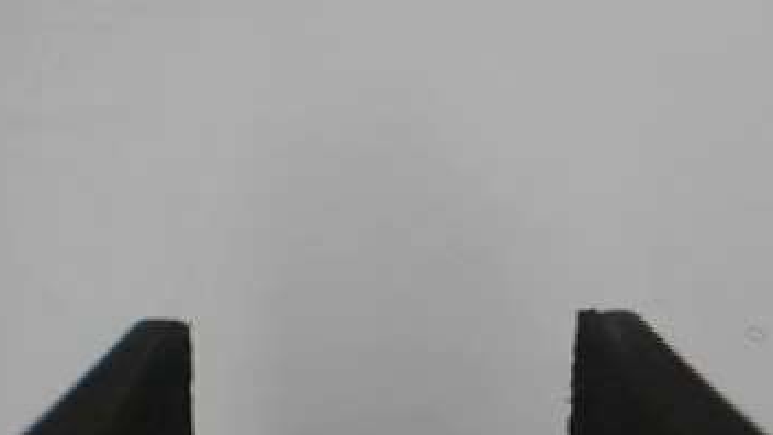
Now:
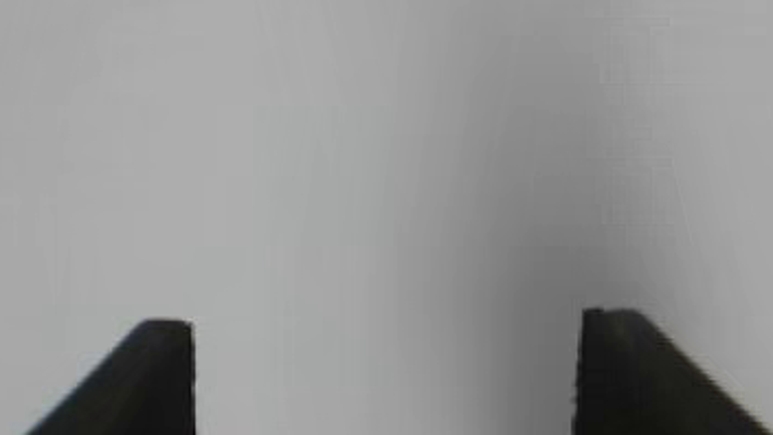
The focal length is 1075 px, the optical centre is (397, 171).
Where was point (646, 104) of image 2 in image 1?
[461, 205]
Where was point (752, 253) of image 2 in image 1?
[561, 326]
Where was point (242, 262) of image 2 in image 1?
[73, 341]
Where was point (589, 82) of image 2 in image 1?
[410, 188]
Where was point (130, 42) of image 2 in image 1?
out of view
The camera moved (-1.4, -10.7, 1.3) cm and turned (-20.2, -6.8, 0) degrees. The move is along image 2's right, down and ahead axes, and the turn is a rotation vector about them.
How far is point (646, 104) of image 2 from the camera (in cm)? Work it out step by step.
Same point in image 1: (461, 205)
Lens distortion: small
Corrected for the turn = (461, 205) rotated by (20.2, 6.8, 0) degrees = (599, -189)
Disparity in y = -189 − 104 = -293 px
Pixels from centre = -189 − 171 = -360 px
Depth = (focal length × move down − pixels from centre × move ahead) ÷ disparity = (1075 × (-10.7) − (-360) × 1.3) ÷ (-293) = (-11502.5 − (-468)) ÷ (-293) = -11034.5 ÷ (-293) = 37.7 cm
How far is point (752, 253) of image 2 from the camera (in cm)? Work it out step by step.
Same point in image 1: (561, 326)
Lens distortion: small
Corrected for the turn = (561, 326) rotated by (20.2, 6.8, 0) degrees = (699, -59)
Disparity in y = -59 − 253 = -312 px
Pixels from centre = -59 − 171 = -230 px
Depth = (focal length × move down − pixels from centre × move ahead) ÷ disparity = (1075 × (-10.7) − (-230) × 1.3) ÷ (-312) = (-11502.5 − (-299)) ÷ (-312) = -11203.5 ÷ (-312) = 35.9 cm
